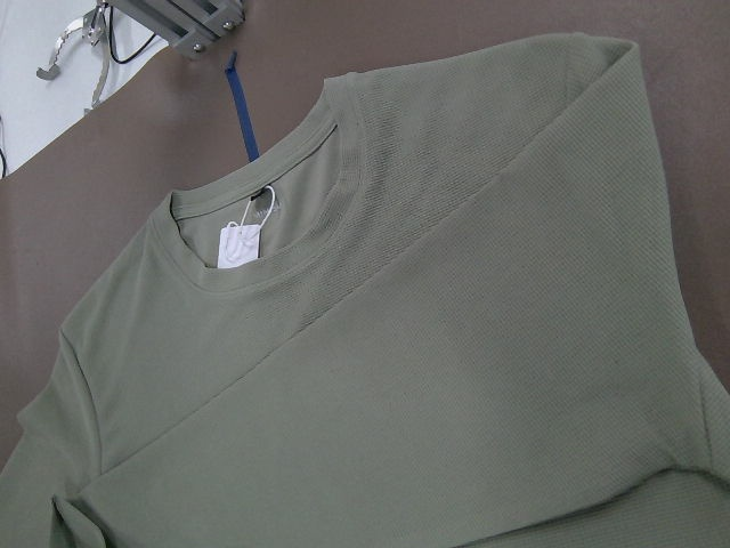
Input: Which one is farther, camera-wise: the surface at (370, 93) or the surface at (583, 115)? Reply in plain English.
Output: The surface at (370, 93) is the more distant one.
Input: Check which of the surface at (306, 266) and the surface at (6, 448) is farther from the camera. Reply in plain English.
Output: That would be the surface at (6, 448).
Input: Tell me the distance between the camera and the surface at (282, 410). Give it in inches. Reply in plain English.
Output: Looks like 14.5 inches.
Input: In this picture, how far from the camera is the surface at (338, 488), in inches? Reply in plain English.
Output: 13.4 inches or so.
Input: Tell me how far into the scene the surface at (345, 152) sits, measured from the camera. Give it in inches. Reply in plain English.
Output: The depth is 14.7 inches.
